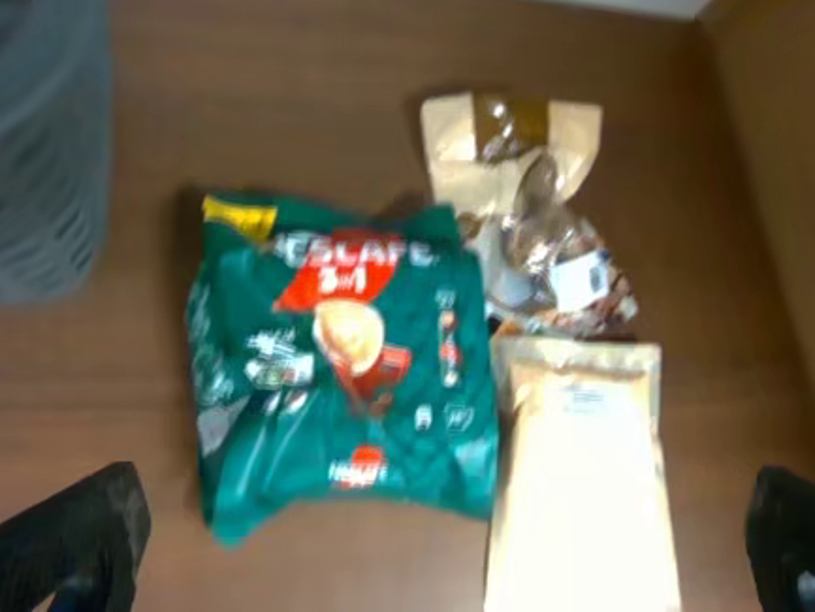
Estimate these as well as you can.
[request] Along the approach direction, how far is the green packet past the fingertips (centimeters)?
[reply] It's 28.7 centimeters.
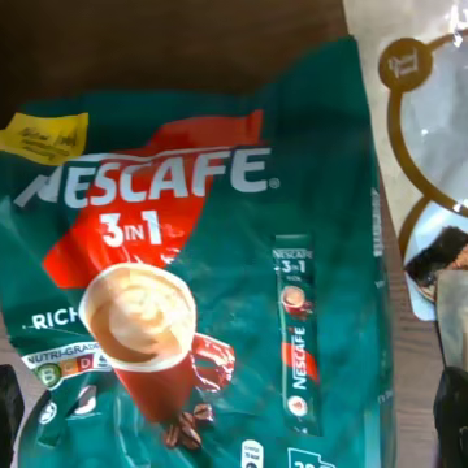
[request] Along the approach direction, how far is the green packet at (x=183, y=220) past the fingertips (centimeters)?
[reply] It's 8.8 centimeters.
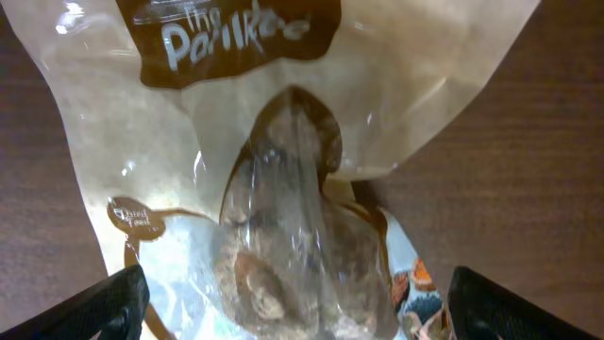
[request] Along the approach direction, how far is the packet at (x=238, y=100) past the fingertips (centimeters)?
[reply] It's 2.9 centimeters.
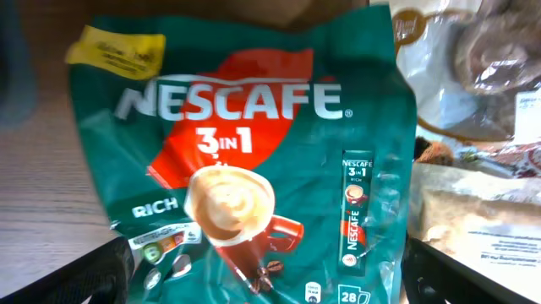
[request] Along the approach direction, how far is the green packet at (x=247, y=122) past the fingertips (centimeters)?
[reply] It's 6.9 centimeters.
